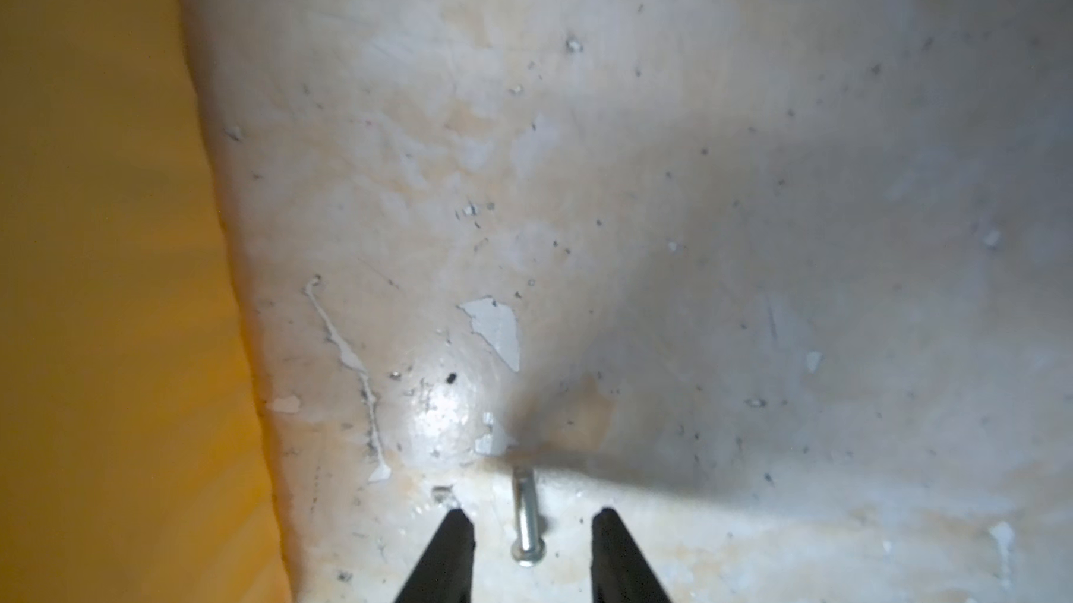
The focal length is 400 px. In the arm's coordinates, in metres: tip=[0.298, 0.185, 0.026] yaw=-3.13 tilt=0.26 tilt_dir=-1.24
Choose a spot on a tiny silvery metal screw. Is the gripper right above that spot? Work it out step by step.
Tiny silvery metal screw: pixel (528, 551)
Going straight down, the gripper lands at: (530, 493)
Gap right in the image ≈ 0.000 m
Gap up in the image ≈ -0.017 m
Image right, in the arm's axes = (cos(yaw), sin(yaw)) = (cos(-3.13), sin(-3.13)) = (-1.000, -0.012)
Image up, in the arm's axes = (-sin(yaw), cos(yaw)) = (0.012, -1.000)
Move = gap right * image right + gap up * image up = 0.000 * (-1.000, -0.012) + (-0.017) * (0.012, -1.000) = (0.000, 0.017) m
Target = tip + move = (0.298, 0.185) + (0.000, 0.017) = (0.298, 0.202) m
Length of the move = sqrt(0.000^2 + 0.017^2) = 0.017 m
Lined up (within 0.02 m)? 0.017 < 0.02, so yes
